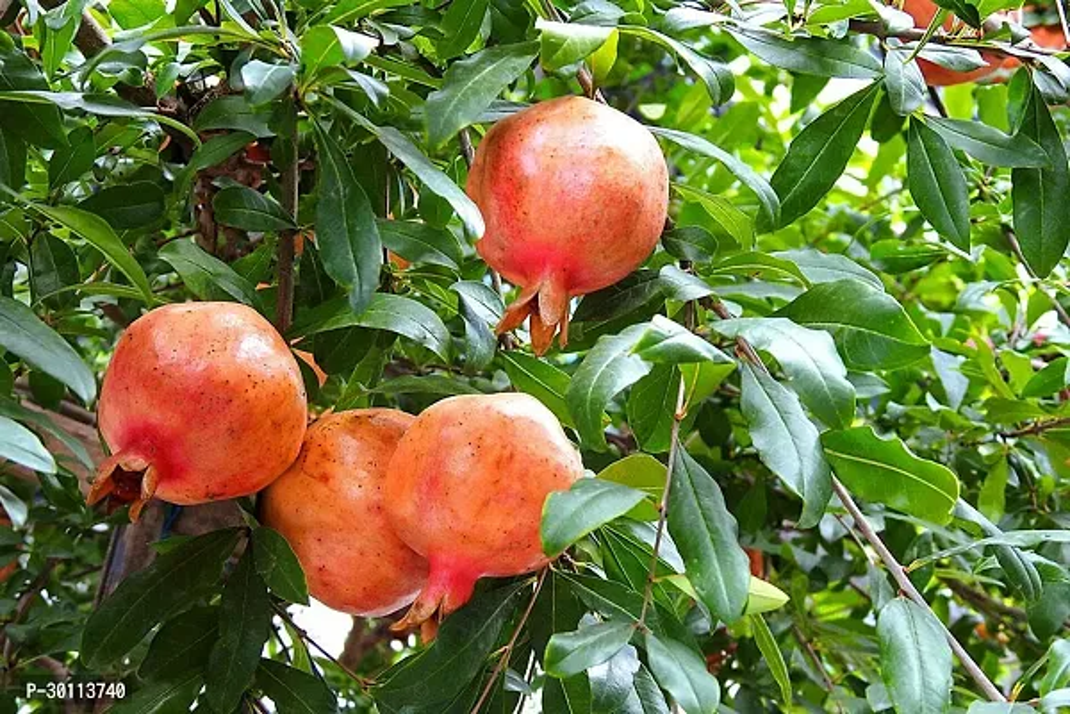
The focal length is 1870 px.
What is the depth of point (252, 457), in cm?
73.8
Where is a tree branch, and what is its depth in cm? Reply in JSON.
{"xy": [913, 591], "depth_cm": 76.1}
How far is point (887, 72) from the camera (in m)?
0.813
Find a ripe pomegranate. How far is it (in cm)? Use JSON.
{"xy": [566, 206], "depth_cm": 71.9}
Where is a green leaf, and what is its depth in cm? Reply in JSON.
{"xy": [346, 225], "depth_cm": 75.5}
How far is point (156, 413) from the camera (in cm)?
71.6
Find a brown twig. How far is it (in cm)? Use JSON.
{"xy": [288, 238], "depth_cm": 83.2}
